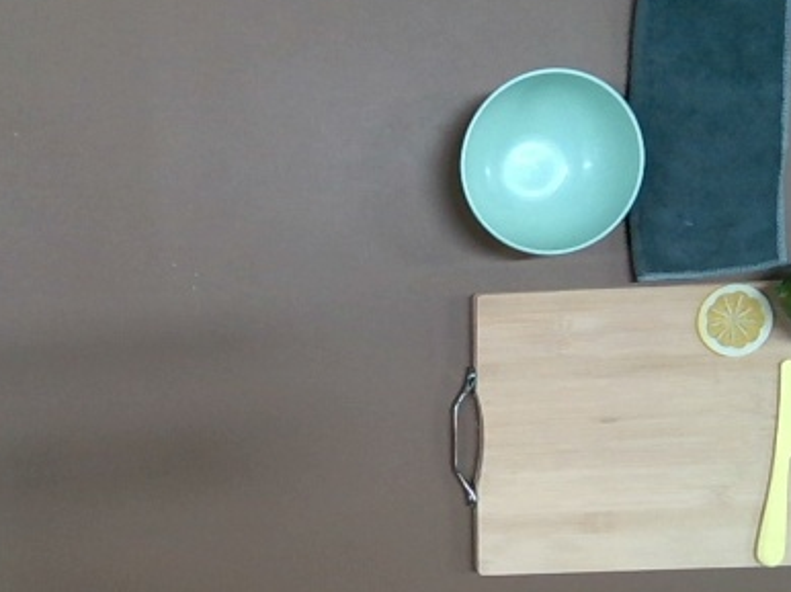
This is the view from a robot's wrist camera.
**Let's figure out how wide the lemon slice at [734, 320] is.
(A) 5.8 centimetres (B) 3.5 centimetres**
(A)

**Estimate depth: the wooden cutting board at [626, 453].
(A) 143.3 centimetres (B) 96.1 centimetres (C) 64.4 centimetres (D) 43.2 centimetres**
(C)

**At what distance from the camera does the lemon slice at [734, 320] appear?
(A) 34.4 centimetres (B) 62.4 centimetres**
(B)

